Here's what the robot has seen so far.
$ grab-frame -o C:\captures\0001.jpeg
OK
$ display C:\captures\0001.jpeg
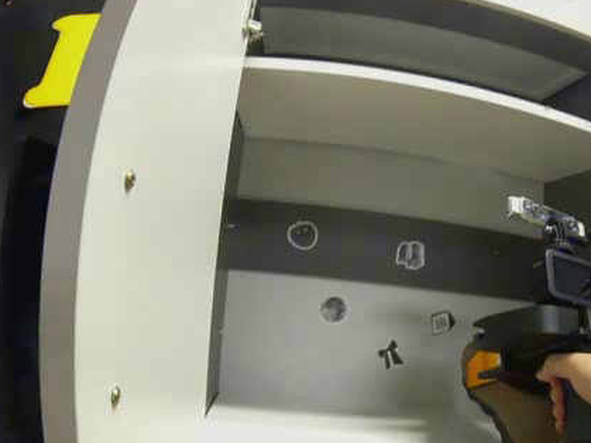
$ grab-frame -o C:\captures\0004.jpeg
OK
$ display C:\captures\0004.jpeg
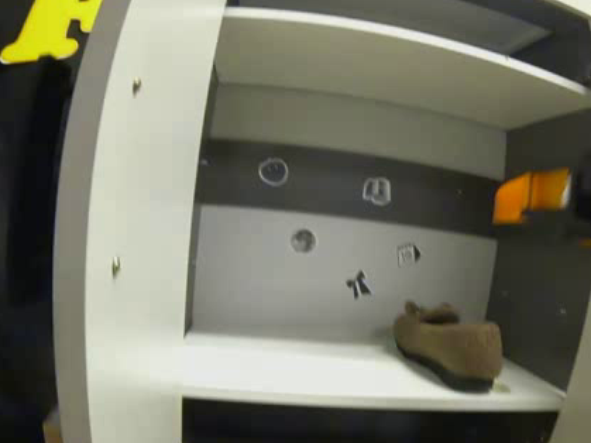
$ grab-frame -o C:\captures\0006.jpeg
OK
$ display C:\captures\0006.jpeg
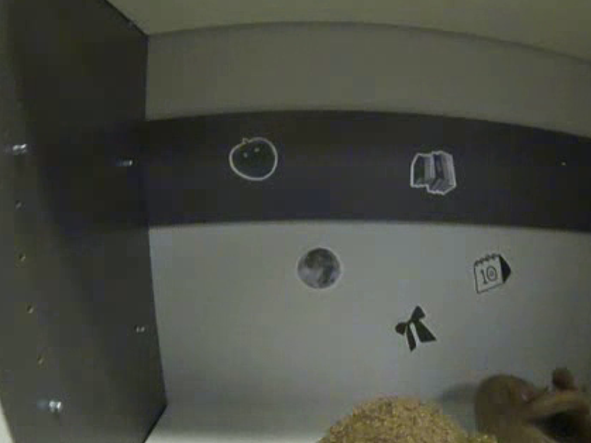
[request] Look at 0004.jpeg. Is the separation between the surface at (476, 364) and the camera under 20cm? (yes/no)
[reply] no
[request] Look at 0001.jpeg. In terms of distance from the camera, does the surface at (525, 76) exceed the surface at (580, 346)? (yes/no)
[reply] yes
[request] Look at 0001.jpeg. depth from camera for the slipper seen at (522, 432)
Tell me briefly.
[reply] I'd say 35.1cm.
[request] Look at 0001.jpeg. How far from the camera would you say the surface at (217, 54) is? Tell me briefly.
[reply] Close to 32.3cm.
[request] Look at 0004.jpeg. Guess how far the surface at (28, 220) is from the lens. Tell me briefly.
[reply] Looks like 81.4cm.
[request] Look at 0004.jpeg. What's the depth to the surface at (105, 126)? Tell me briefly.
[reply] About 17.5cm from the camera.
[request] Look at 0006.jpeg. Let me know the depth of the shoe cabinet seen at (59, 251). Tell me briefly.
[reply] Maybe 23.1cm.
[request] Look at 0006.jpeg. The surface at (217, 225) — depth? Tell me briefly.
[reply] 40.2cm from the camera.
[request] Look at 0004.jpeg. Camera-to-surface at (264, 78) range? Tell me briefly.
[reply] Close to 64.8cm.
